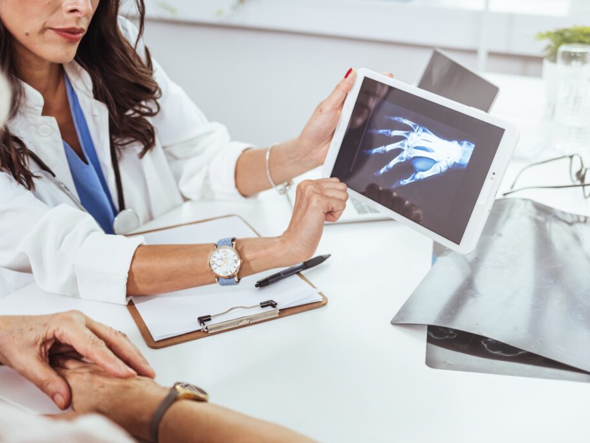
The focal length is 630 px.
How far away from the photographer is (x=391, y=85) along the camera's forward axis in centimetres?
99

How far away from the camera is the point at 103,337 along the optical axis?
818mm

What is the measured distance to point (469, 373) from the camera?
2.63ft

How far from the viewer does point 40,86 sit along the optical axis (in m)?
1.27

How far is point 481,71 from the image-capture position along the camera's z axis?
2034mm

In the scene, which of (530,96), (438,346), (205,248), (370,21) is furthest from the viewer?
(370,21)

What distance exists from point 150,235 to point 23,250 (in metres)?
0.22

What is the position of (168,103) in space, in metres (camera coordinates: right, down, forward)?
(-0.28, -0.26, 1.43)

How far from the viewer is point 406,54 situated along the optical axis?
236 cm

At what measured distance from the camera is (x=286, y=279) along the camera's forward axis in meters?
1.01

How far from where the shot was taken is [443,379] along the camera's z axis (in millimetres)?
794

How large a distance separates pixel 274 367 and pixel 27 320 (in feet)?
1.08

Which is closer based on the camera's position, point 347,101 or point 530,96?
point 347,101

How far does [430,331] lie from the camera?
0.88 meters

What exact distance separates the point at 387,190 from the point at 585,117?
73 centimetres

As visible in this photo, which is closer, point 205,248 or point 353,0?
point 205,248

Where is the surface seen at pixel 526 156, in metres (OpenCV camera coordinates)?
(0.52, -0.15, 1.43)

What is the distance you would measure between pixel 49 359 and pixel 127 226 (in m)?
0.41

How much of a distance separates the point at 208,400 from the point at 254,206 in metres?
0.60

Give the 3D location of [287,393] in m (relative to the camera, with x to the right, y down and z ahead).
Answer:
(-0.01, 0.21, 0.78)

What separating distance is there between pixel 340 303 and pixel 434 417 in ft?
0.85

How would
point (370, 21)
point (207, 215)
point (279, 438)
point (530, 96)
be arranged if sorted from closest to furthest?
point (279, 438)
point (207, 215)
point (530, 96)
point (370, 21)

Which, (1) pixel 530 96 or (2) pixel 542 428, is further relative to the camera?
(1) pixel 530 96
